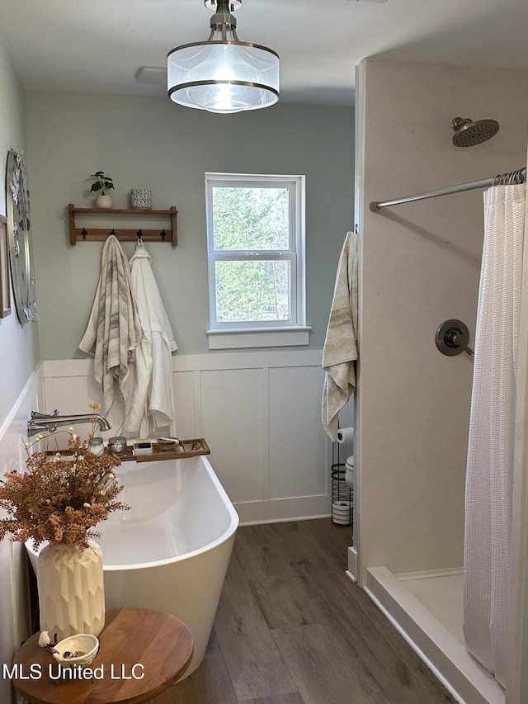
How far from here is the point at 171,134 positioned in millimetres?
3604

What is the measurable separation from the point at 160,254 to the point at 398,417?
1.60 m

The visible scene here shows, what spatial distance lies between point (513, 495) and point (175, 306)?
2275 mm

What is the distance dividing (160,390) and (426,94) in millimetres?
2002

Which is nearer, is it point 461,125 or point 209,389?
point 461,125

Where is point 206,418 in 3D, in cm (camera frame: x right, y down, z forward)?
(-34, 39, 384)

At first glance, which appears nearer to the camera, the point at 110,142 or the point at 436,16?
the point at 436,16

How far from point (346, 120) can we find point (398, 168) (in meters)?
0.99

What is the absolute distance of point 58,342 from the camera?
11.8ft

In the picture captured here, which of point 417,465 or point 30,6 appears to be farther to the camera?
point 417,465

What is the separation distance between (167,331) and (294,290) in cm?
83

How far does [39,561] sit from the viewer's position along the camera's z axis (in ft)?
6.02

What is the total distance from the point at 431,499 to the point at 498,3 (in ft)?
7.03

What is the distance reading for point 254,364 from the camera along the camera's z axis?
3.87 metres

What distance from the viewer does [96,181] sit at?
3510mm

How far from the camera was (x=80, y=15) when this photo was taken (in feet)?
7.93

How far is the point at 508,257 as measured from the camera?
207 centimetres

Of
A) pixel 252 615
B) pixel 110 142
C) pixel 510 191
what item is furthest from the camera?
pixel 110 142

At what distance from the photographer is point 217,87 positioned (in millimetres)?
2059

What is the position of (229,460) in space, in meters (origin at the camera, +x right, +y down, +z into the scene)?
(-0.21, 0.65, 3.90)

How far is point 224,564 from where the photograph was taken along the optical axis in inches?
96.7

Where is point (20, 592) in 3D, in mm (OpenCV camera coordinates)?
(-868, 855, 2318)

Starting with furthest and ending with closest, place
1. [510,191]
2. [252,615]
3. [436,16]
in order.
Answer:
[252,615] > [436,16] > [510,191]
